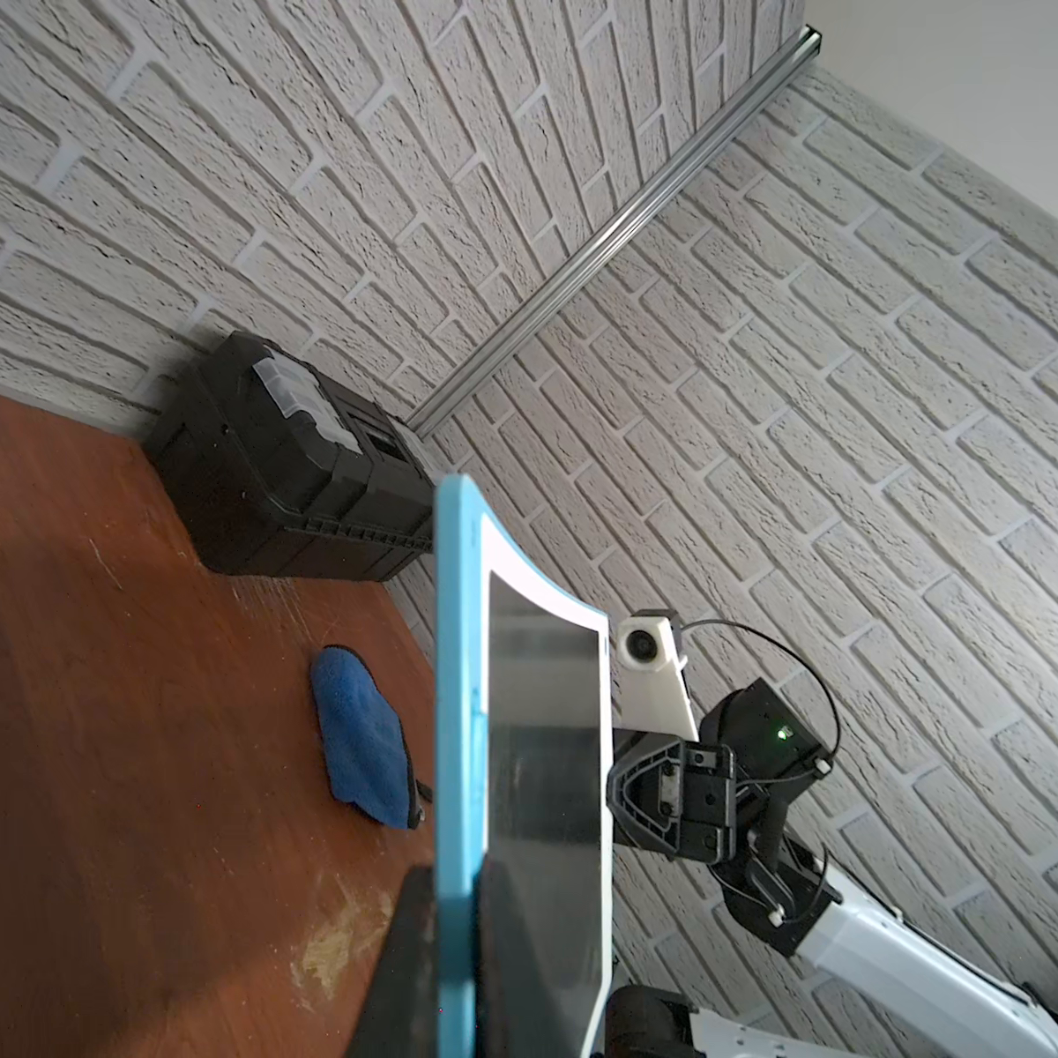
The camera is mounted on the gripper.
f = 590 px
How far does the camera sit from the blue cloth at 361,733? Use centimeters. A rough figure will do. That's 57 cm.
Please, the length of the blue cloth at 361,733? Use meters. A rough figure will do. I make the blue cloth at 361,733 about 0.18 m.
